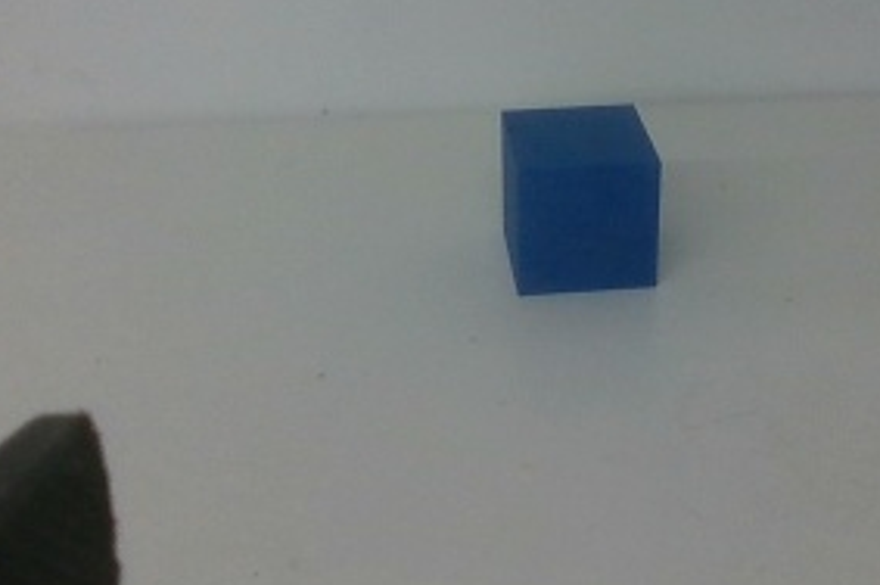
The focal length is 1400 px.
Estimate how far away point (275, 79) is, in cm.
65.3
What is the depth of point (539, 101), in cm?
66.4
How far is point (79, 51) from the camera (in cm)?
64.3
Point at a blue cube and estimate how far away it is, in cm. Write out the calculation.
Location: (579, 160)
Edges: (579, 110), (586, 291)
Span in pixels = √((586 − 579)² + (291 − 110)²) = 181 px
Physical span ≈ 6.8 cm
Depth = focal length × physical span / span in pixels = 1400 × 6.8 / 181 = 52.6 cm
